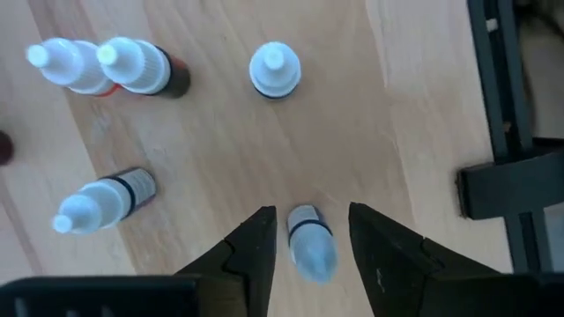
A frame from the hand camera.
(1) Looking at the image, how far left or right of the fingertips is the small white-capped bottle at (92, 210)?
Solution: It's 7.4 cm left.
